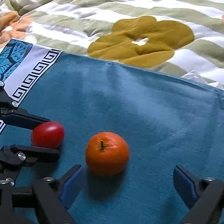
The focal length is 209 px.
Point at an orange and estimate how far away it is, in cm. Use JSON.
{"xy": [106, 153], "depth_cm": 16.9}
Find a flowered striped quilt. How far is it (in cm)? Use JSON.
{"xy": [152, 18], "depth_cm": 60.7}
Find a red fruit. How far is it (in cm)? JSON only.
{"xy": [47, 134], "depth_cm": 19.1}
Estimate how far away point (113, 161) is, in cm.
17.0
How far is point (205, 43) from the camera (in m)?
0.522
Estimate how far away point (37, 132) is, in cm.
19.1
